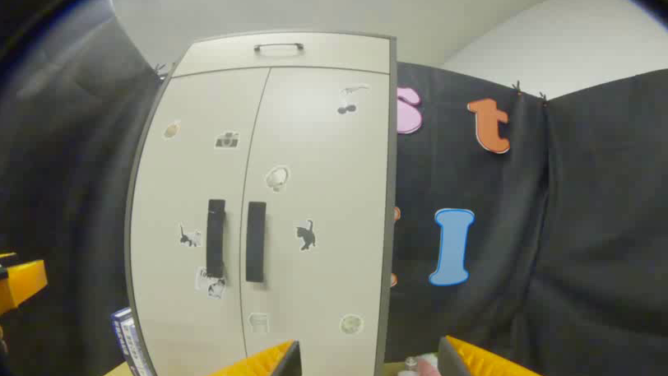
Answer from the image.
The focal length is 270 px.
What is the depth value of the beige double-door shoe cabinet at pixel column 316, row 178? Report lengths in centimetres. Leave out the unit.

47.1

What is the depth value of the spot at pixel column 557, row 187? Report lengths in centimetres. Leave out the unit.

75.8

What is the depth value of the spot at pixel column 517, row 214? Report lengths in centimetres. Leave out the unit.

83.5

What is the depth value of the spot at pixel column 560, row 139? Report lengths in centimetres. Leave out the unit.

76.6

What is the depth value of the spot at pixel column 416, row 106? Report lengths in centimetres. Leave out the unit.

92.9

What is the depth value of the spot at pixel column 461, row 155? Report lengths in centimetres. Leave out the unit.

89.9

